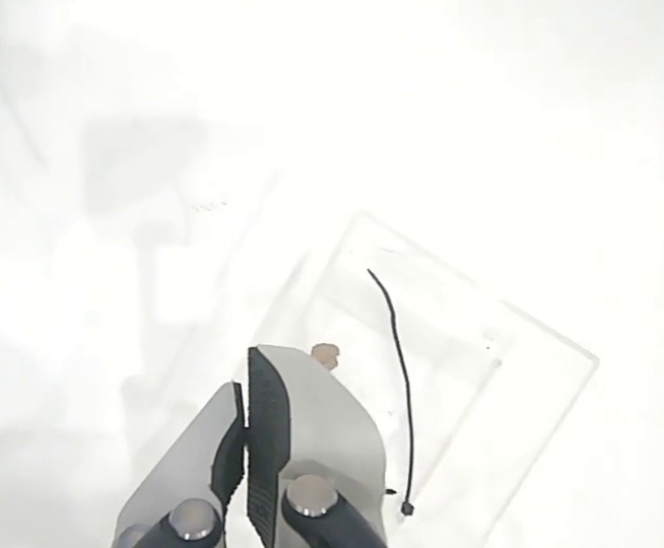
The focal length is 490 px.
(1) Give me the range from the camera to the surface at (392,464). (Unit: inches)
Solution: 7.9
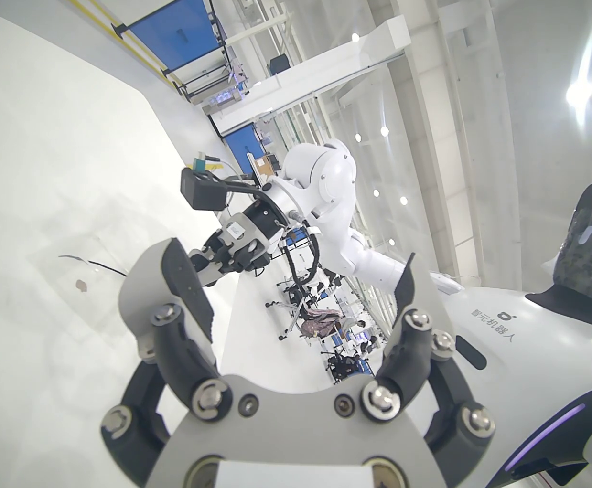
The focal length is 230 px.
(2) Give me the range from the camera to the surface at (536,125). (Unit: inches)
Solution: 97.7
